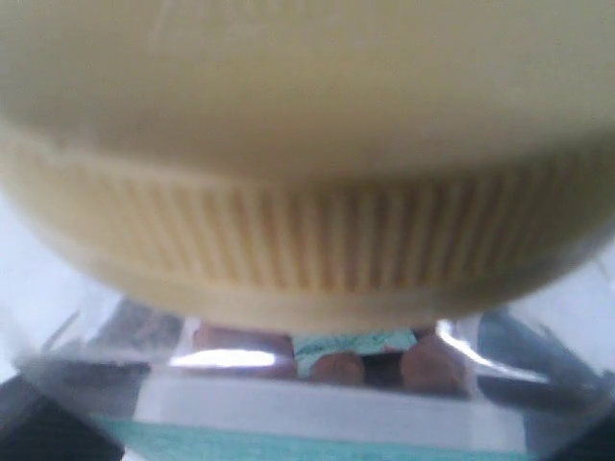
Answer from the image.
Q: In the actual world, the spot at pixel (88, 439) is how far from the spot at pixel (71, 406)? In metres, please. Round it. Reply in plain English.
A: The 3D distance between the spot at pixel (88, 439) and the spot at pixel (71, 406) comes to 0.01 m.
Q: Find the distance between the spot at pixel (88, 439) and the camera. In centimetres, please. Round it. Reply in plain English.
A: The spot at pixel (88, 439) is at a depth of 9 cm.
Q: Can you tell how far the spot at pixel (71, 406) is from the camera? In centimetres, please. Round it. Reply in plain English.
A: The spot at pixel (71, 406) has a depth from the camera of 9 cm.
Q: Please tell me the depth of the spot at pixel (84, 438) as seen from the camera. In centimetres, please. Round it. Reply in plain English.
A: Looking through the camera, the spot at pixel (84, 438) is about 9 cm away.
